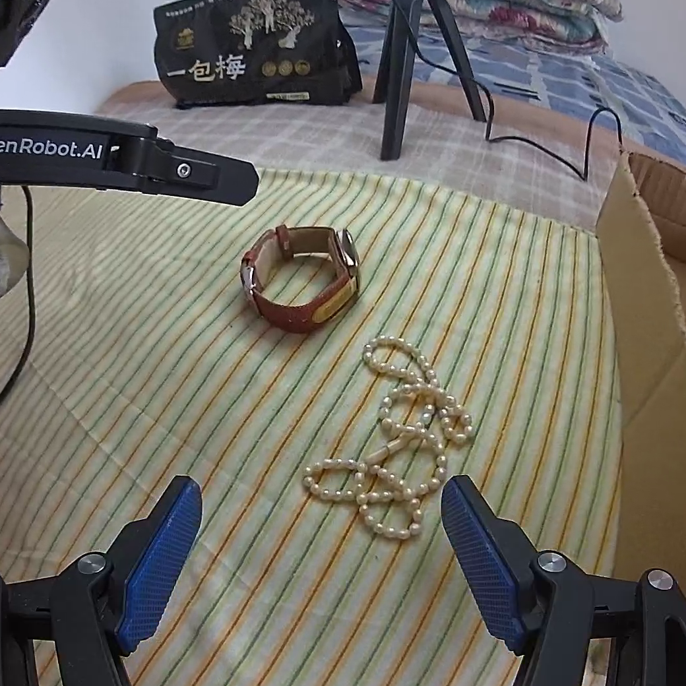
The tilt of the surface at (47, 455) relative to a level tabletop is 0 deg.
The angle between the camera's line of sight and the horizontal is 53 deg.
